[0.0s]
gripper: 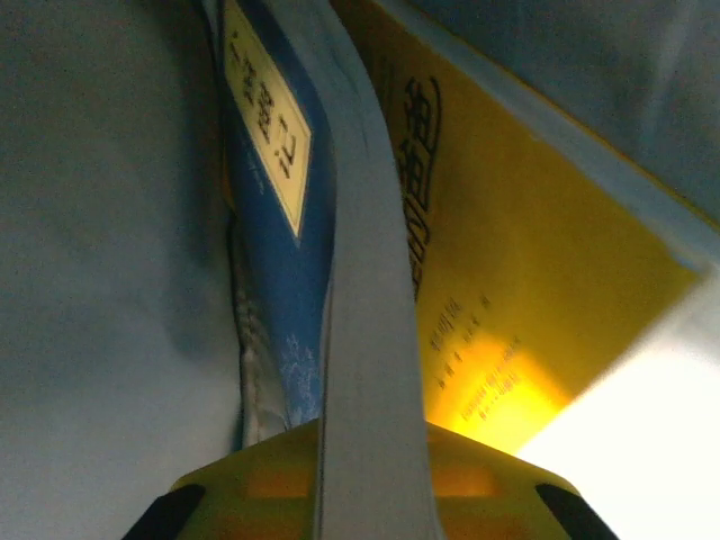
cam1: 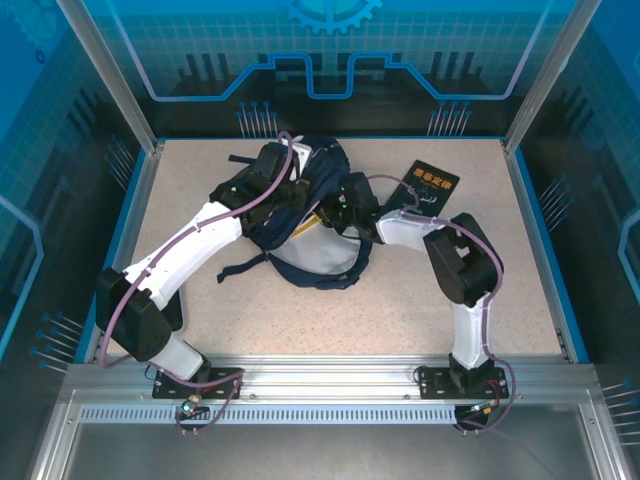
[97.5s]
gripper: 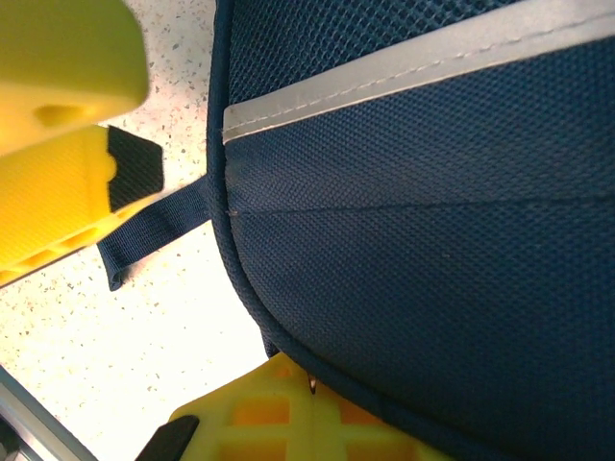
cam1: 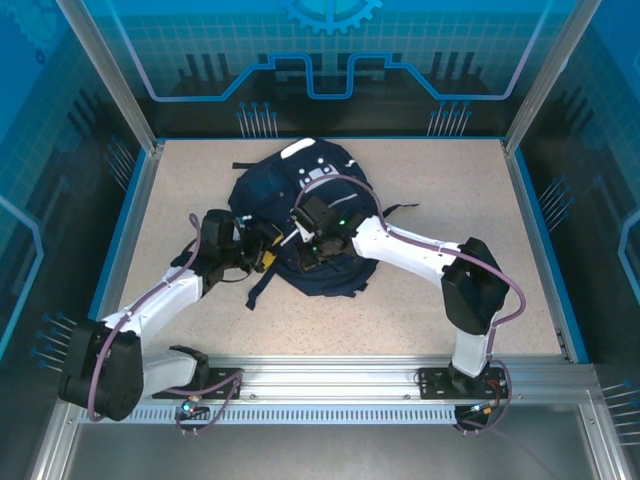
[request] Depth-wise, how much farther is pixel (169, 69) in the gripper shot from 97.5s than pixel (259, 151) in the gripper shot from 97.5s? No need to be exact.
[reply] 135 mm
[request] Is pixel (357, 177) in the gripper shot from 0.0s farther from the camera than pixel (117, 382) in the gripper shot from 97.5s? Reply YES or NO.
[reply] NO
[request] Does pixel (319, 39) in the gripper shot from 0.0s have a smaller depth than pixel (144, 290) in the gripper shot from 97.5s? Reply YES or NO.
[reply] YES
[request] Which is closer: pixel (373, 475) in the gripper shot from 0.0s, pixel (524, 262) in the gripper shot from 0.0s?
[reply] pixel (373, 475) in the gripper shot from 0.0s
